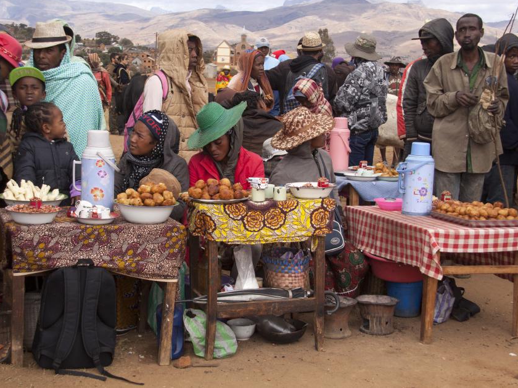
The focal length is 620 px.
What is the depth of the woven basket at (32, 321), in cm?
399.6
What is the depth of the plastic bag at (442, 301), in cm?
476.6
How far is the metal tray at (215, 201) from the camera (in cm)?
386.3
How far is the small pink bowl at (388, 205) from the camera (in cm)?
490.2
